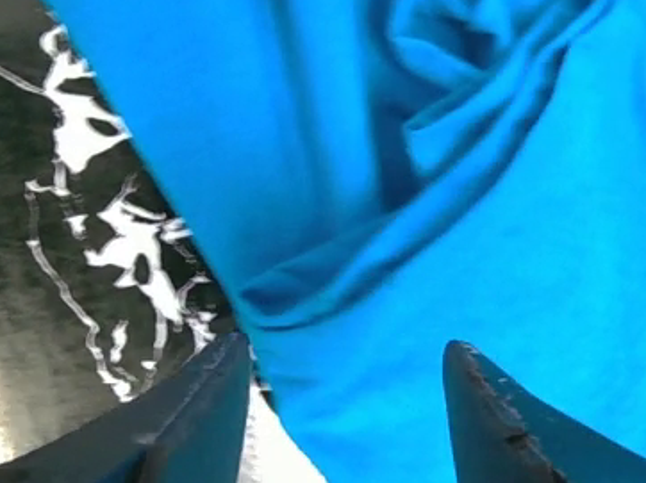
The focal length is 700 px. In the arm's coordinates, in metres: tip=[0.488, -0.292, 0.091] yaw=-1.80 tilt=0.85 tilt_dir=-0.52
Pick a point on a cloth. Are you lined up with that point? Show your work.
Cloth: at (418, 73)
Going straight down, the gripper lands at: (300, 330)
Offset right in the image ≈ 0.037 m
Offset up in the image ≈ 0.072 m
Image right, in the arm's axes = (cos(yaw), sin(yaw)) = (cos(-1.80), sin(-1.80)) = (-0.227, -0.974)
Image up, in the arm's axes = (-sin(yaw), cos(yaw)) = (0.974, -0.227)
Move = offset right × image right + offset up × image up = 0.037 × (-0.227, -0.974) + 0.072 × (0.974, -0.227) = (0.062, -0.052) m
Target = tip + move = (0.488, -0.292) + (0.062, -0.052) = (0.550, -0.344) m
Distance to move = √(0.062² + (-0.052)²) = 0.081 m
Lined up (within 0.02 m)? 0.081 ≥ 0.02, so no
